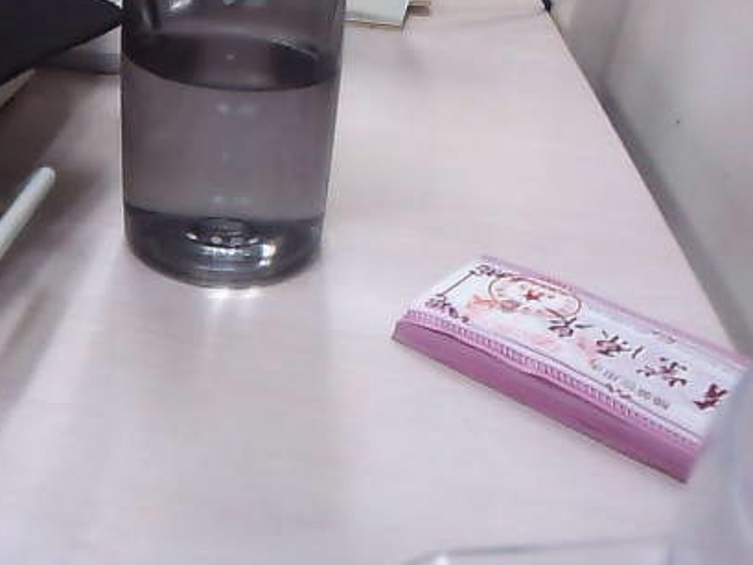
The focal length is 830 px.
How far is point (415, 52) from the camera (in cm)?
50.0
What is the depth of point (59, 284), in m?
0.27
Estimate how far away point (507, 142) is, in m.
0.40
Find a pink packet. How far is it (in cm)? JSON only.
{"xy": [569, 361], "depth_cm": 24.1}
